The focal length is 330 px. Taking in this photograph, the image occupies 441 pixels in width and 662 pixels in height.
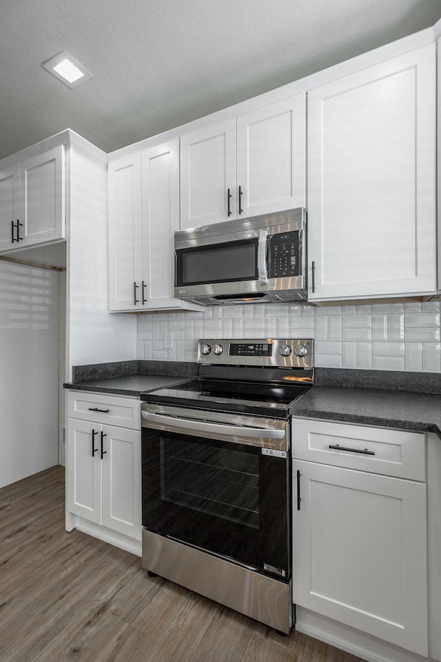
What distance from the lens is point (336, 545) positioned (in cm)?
132

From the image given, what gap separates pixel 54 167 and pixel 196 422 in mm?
1891

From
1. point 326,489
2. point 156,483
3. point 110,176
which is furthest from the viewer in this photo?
point 110,176

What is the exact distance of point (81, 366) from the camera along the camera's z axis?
2188mm

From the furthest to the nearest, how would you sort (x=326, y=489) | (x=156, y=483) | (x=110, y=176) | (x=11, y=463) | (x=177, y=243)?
(x=11, y=463) → (x=110, y=176) → (x=177, y=243) → (x=156, y=483) → (x=326, y=489)

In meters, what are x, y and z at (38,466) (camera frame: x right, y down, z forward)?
(-1.66, 1.23, 3.03)

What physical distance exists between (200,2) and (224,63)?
35cm

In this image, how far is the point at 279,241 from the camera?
1703mm

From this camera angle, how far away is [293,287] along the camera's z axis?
1651mm

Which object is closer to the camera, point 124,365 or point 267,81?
point 267,81

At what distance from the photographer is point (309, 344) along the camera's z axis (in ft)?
6.36

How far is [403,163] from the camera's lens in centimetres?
148

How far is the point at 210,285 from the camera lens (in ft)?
6.18

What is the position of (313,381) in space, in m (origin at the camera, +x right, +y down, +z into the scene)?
(0.53, 0.29, 1.92)

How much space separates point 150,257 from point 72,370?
89 centimetres

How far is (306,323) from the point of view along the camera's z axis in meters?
2.00

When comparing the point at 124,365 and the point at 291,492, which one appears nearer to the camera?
the point at 291,492

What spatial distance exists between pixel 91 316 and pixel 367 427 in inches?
71.8

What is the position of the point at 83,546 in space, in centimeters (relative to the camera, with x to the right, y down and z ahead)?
(-82, 128, 199)

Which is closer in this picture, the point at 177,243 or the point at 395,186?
the point at 395,186

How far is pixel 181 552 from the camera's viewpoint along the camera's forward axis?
5.32ft

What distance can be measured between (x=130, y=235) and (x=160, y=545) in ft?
6.15

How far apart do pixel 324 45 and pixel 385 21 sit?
0.28 metres
